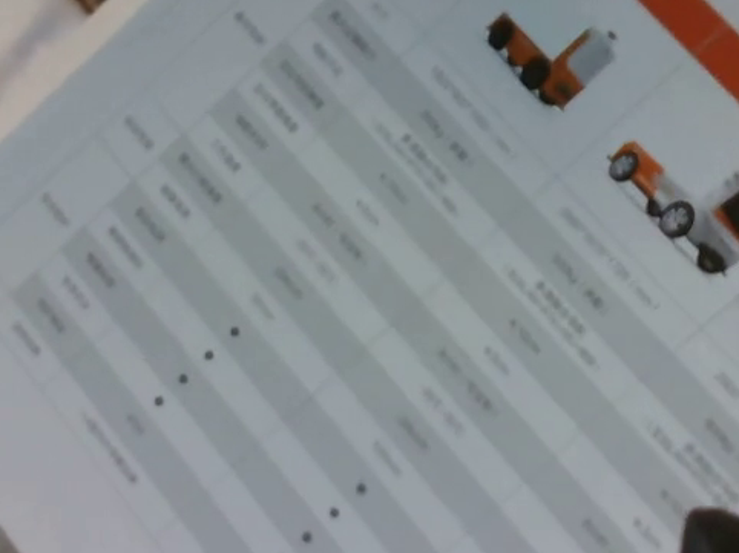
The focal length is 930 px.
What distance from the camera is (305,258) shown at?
0.704 ft

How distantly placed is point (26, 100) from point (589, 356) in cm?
15.2

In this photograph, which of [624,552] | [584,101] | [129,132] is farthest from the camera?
[129,132]

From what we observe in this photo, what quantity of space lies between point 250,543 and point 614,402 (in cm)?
8.5

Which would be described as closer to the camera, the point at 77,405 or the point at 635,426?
the point at 635,426

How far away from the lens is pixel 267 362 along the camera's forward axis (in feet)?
0.695

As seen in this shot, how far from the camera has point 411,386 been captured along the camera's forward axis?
204 mm

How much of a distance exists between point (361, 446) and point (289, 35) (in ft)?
0.324

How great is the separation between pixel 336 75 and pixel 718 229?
0.303ft

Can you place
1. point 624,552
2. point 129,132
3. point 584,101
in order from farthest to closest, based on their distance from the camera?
point 129,132, point 584,101, point 624,552

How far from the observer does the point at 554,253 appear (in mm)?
204

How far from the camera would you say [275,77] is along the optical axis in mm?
225

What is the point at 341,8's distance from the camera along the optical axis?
0.736 feet

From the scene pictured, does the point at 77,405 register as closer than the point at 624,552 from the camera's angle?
No

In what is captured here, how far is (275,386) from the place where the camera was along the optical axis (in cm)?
21.0

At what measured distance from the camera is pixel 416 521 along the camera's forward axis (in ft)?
0.651

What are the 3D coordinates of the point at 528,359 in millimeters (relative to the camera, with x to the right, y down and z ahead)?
(34, 18, 200)

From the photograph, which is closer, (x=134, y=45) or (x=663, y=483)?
(x=663, y=483)

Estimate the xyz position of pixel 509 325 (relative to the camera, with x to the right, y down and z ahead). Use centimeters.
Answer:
(3.1, 1.1, 20.3)

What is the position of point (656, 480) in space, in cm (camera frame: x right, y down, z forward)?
(5.9, 4.2, 19.0)

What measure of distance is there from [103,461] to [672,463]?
12.7 cm

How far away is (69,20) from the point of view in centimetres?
24.1
